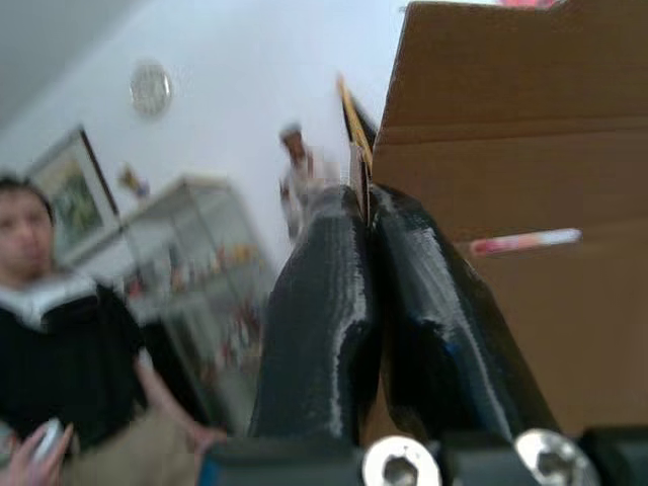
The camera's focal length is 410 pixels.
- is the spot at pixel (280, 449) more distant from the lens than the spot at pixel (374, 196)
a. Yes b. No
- b
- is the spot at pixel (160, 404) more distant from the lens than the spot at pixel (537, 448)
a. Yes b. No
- a
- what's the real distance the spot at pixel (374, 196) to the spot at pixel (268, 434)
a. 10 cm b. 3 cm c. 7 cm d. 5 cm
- d
